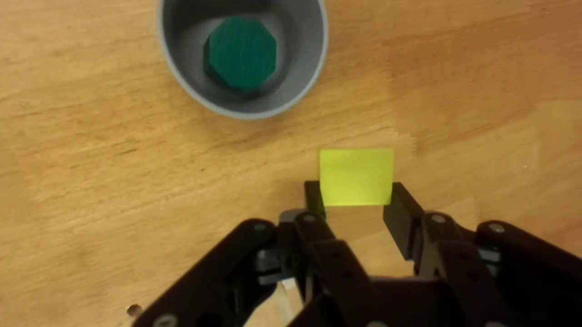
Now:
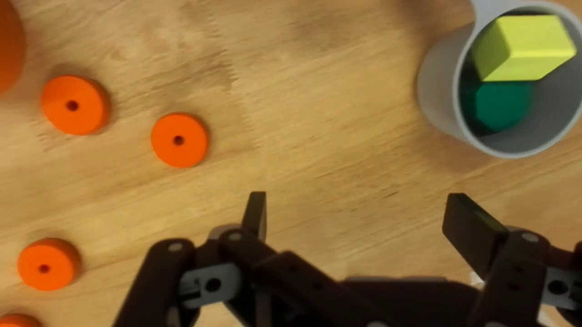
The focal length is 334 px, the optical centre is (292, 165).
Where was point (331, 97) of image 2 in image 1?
[32, 11]
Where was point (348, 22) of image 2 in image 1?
out of view
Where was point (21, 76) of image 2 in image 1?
out of view
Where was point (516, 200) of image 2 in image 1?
[288, 175]
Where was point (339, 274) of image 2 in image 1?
[55, 252]
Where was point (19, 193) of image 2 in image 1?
out of view
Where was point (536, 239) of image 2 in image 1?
on the gripper
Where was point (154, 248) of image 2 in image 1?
on the gripper
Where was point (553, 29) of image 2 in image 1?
out of view
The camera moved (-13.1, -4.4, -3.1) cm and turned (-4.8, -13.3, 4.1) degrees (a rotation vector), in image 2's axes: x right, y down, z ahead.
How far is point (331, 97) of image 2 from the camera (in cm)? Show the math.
In image 1: (32, 11)
Lens distortion: small
Corrected for the turn = (32, 11) rotated by (4.8, 13.3, -4.1) degrees = (123, 15)
Shift in x = 123 - 331 = -208 px
Pixels from centre = 123 - 292 = -169 px
Depth = (focal length * move right - pixels from centre * move ahead) / shift = (334 * (-13.1) - (-169) * (-3.1)) / (-208) = (-4375.4 - 523.9) / (-208) = -4899.3 / (-208) = 23.6 cm
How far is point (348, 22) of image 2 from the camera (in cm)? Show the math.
In image 1: out of view, so can't triangulate
Depth by eye: about 22.5 cm
